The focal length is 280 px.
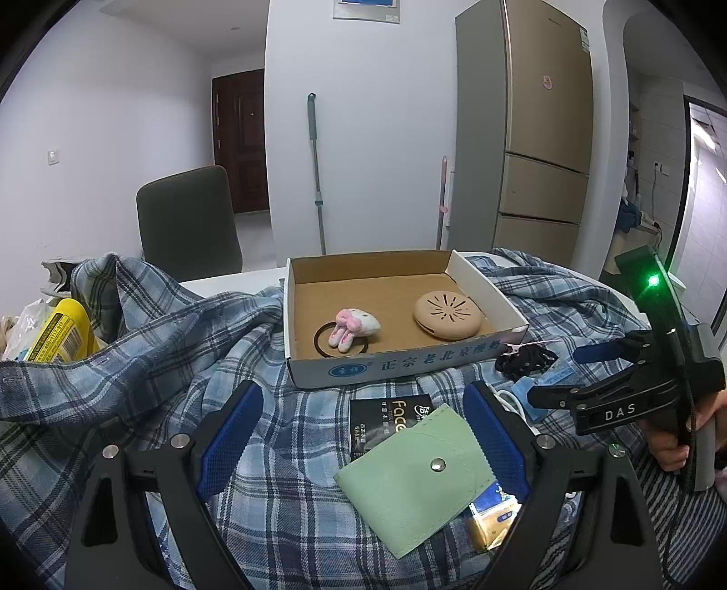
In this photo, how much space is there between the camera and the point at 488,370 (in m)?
0.254

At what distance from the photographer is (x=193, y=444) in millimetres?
65

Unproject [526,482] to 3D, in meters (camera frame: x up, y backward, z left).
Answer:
(-0.049, -0.056, -0.045)

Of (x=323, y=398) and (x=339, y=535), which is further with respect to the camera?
(x=323, y=398)

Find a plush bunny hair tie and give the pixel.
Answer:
(354, 326)

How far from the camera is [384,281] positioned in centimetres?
39.0

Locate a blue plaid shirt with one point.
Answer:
(159, 363)

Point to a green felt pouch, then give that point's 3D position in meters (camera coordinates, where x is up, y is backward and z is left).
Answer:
[409, 481], at (-0.108, -0.146, -0.028)

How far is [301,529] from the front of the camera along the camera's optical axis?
133 mm

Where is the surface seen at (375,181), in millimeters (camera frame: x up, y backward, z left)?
(627, -1302, -64)

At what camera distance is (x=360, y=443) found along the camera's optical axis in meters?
0.175

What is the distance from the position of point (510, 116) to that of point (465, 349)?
3.280 feet

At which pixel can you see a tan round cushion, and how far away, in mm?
(447, 315), 308 mm

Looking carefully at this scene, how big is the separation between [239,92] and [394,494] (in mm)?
4343

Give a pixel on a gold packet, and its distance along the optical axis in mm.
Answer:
(493, 522), 119 mm

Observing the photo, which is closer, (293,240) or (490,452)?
(490,452)

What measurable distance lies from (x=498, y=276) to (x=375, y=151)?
1085 millimetres

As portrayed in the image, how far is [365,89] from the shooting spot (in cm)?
103.7

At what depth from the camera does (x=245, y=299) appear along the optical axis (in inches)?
11.27

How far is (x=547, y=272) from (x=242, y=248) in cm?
278.6

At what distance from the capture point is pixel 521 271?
40.5 centimetres

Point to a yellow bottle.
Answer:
(61, 333)

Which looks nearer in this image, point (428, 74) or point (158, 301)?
point (158, 301)
